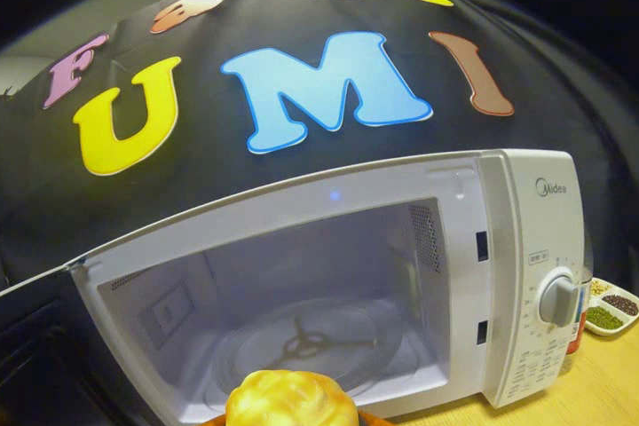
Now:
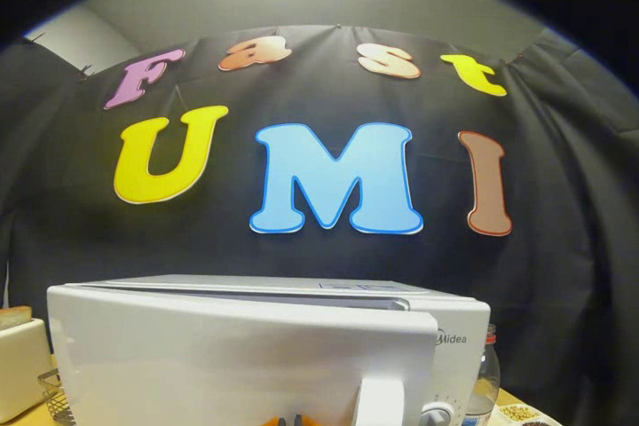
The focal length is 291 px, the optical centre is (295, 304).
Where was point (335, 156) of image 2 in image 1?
[316, 66]
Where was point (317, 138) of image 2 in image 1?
[289, 55]
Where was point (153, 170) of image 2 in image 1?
[121, 136]
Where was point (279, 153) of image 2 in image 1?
[253, 76]
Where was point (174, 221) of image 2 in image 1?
[163, 175]
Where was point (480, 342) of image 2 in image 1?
[576, 193]
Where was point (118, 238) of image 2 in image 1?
[111, 213]
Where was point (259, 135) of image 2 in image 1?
[225, 68]
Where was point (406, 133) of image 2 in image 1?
[379, 36]
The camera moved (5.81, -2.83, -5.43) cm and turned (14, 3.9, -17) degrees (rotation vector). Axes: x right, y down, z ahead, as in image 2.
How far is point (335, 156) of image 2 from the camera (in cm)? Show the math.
Match in image 1: (316, 66)
Lens distortion: too large to triangulate
Estimated depth ≈ 53.0 cm
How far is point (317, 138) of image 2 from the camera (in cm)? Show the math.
Match in image 1: (289, 55)
Lens distortion: too large to triangulate
Estimated depth ≈ 53.0 cm
